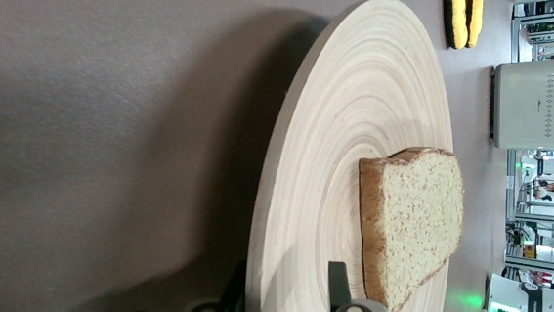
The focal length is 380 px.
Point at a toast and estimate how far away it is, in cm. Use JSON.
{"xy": [415, 220], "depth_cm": 30.0}
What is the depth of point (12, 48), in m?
0.104
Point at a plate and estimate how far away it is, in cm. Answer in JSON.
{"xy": [332, 161], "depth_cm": 22.7}
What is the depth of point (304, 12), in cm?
23.0
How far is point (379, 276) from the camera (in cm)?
26.9
